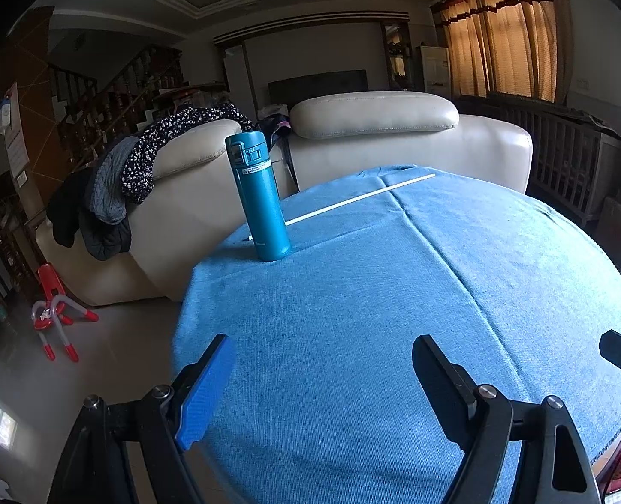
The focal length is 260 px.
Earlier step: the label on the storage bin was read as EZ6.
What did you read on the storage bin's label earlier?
The storage bin's label read EZ6.
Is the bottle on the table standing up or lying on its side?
The bottle is standing upright.
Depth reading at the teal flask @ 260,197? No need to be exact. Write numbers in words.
forty centimetres
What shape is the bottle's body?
A tall, narrow cylinder
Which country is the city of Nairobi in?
Kenya
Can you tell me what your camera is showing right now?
I see a table in a living room with a bottle and a thin stick on it, my gripper jaws in front, and a pale sofa with clothes draped over it behind.
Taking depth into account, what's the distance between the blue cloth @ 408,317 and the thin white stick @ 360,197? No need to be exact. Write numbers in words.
thirty-eight centimetres
